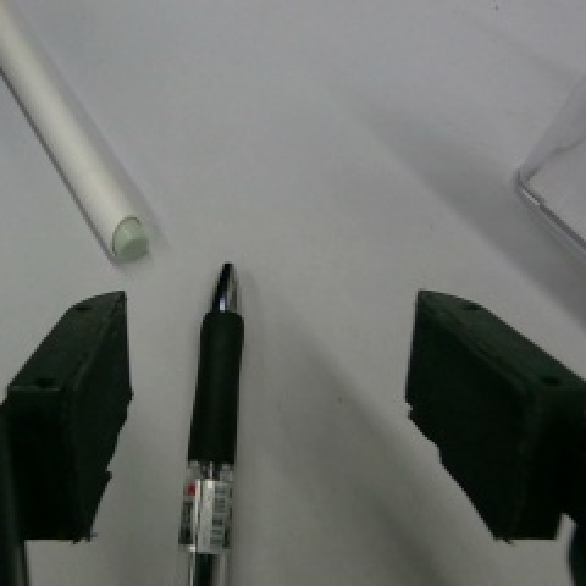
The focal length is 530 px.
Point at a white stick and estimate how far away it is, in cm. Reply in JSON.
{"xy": [89, 167], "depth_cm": 16.2}
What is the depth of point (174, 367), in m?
0.144
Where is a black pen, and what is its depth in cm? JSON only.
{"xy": [203, 533], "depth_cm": 12.2}
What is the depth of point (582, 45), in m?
0.184
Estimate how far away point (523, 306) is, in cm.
14.5
